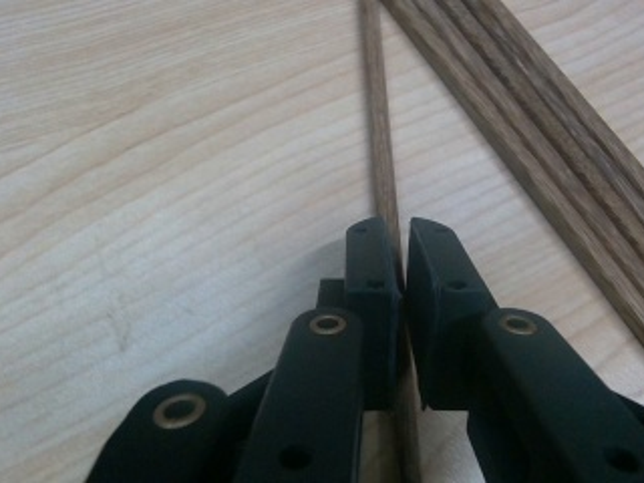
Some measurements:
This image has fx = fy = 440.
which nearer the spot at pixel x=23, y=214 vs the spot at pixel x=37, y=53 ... the spot at pixel x=23, y=214
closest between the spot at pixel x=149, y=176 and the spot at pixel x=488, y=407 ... the spot at pixel x=488, y=407
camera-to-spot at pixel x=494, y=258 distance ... 11.4 cm
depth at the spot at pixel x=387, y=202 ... 12.3 cm
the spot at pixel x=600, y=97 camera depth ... 13.7 cm
